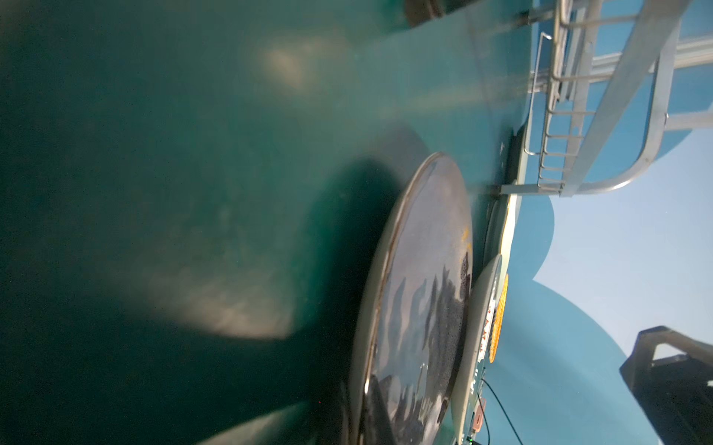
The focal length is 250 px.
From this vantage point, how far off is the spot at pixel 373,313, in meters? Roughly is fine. 0.08
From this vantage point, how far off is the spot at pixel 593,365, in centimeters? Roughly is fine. 56
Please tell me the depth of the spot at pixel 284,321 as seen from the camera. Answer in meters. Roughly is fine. 0.07
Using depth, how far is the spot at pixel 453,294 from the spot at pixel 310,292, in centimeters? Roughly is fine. 14
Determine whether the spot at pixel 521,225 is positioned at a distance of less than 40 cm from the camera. Nope.
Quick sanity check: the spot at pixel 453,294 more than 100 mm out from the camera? Yep.
